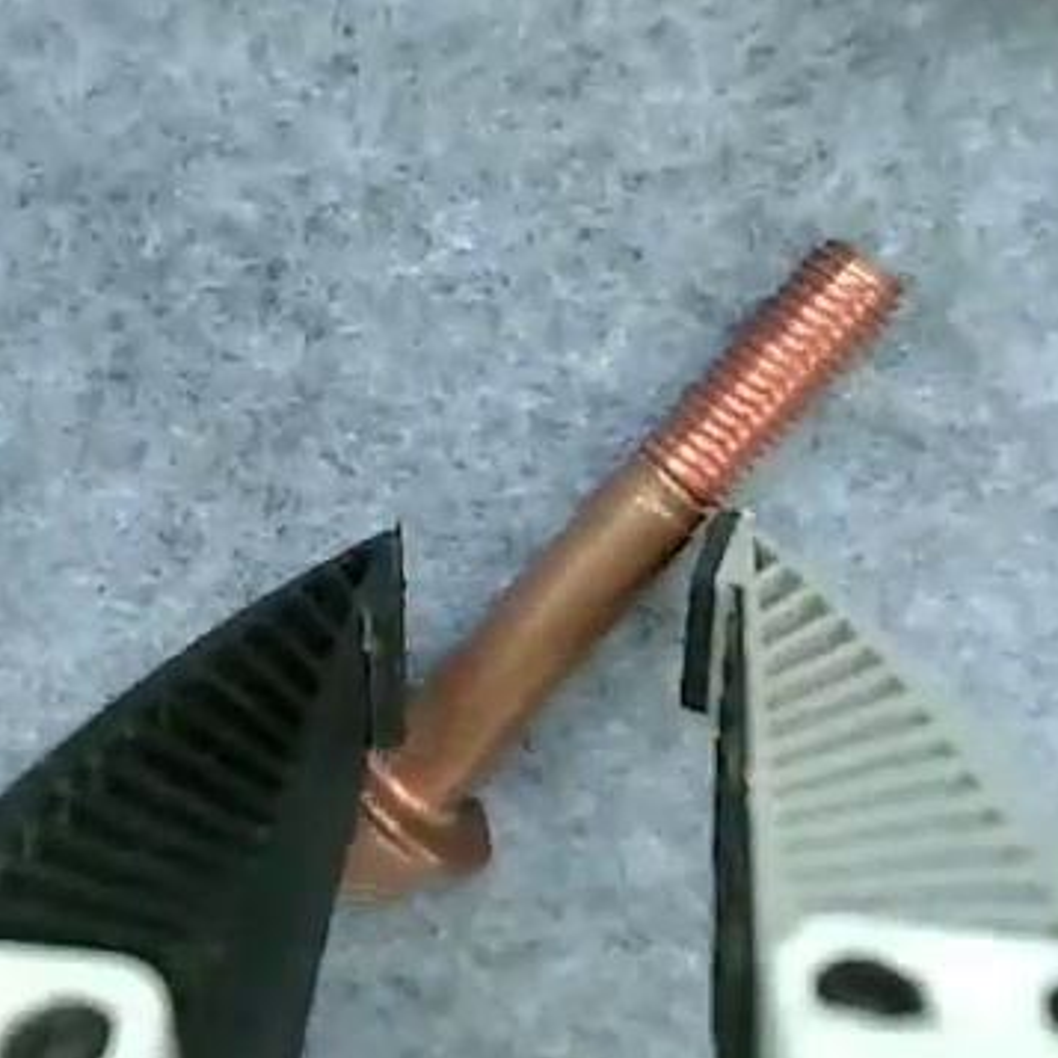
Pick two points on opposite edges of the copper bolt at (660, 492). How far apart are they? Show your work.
Physical span: about 7.8 cm
Edges: (360, 902), (842, 245)
Apparent span = sqrt((842 - 360)^2 + (902 - 245)^2) = 815 px
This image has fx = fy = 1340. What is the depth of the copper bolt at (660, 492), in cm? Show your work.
Depth = focal length * physical span / apparent span = 1340 * 7.8 / 815 = 12.8 cm
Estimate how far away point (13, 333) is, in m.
0.12
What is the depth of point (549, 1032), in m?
0.14
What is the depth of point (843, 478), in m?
0.13
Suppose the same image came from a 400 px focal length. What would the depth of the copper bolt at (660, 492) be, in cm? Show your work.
Depth = focal length * physical span / apparent span = 400 * 7.8 / 815 = 3.8 cm
